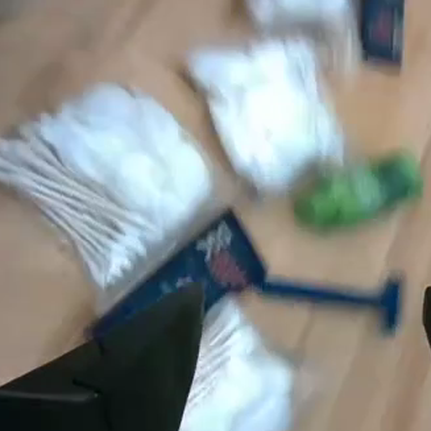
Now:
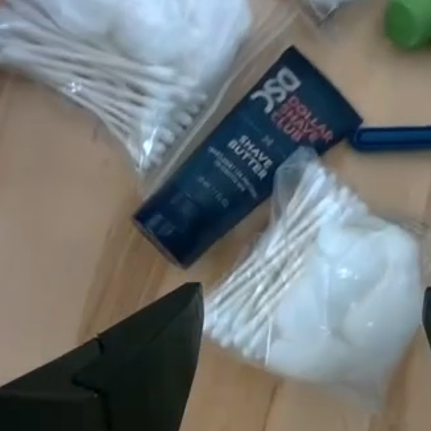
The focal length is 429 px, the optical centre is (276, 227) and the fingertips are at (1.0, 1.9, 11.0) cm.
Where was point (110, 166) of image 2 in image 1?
[68, 278]
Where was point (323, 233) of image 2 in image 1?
[232, 360]
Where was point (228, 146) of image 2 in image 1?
[174, 283]
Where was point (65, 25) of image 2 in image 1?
[72, 169]
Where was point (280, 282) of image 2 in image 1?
[193, 395]
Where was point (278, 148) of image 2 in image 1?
[211, 290]
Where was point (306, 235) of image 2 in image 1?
[220, 359]
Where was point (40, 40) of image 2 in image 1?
[46, 174]
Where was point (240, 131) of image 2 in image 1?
[184, 271]
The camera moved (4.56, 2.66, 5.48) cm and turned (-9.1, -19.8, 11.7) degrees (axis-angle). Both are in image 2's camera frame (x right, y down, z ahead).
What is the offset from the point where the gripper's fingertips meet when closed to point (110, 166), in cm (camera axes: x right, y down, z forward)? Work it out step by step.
Same point in image 1: (68, 278)
Lens distortion: small
With the camera's turn undone = (68, 278) rotated by (9.1, 19.8, -11.7) degrees = (237, 231)
Parallax in x = 237 - 110 = 127 px
Pixels from centre = 237 - 276 = -39 px
Depth = (focal length * move right - pixels from centre * move ahead) / parallax = (429 * 4.56 - (-39) * 5.48) / 127 = (1956.24 - (-213.72)) / 127 = 2169.96 / 127 = 17.1 cm
Right of the camera = (x - centre x) * depth / focal length = (110 - 276) * 17.1 / 429 = -6.6 cm
Down from the camera = (y - centre y) * depth / focal length = (166 - 227) * 17.1 / 429 = -2.4 cm
From the fingertips = (right, down, depth) - fingertips = (-6.6, -2.4, 17.1) - (1.0, 1.9, 11.0) = (-7.6, -4.3, 6.1) cm
Between the fingers? no
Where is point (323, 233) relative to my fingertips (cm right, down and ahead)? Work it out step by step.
Same point in image 1: (232, 360)
Lens distortion: small
With the camera's turn undone = (232, 360) rotated by (9.1, 19.8, -11.7) degrees = (402, 282)
Parallax in x = 402 - 323 = 79 px
Pixels from centre = 402 - 276 = 126 px
Depth = (focal length * move right - pixels from centre * move ahead) / parallax = (429 * 4.56 - 126 * 5.48) / 79 = (1956.24 - 690.48) / 79 = 1265.76 / 79 = 16.0 cm
Right of the camera = (x - centre x) * depth / focal length = (323 - 276) * 16.0 / 429 = 1.8 cm
Down from the camera = (y - centre y) * depth / focal length = (233 - 227) * 16.0 / 429 = 0.2 cm
From the fingertips = (right, down, depth) - fingertips = (1.8, 0.2, 16.0) - (1.0, 1.9, 11.0) = (0.8, -1.7, 5.0) cm
Between the fingers? no
